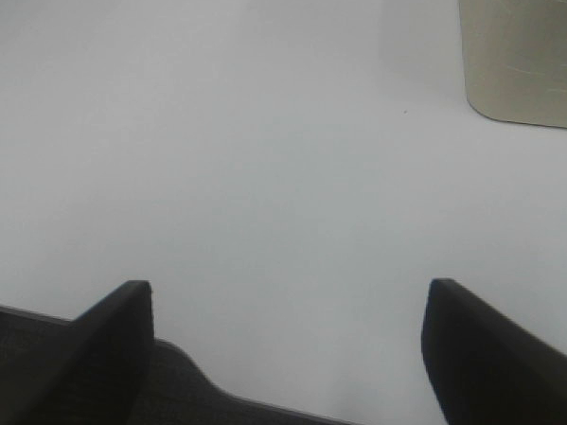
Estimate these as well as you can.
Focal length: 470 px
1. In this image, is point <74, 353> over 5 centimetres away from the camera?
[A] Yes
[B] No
A
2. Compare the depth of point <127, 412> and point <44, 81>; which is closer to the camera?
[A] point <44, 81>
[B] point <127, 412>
B
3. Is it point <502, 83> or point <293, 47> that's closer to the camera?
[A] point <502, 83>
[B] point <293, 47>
A
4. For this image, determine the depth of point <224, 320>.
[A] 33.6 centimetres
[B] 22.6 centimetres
A
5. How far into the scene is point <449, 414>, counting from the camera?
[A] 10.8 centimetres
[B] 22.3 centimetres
A
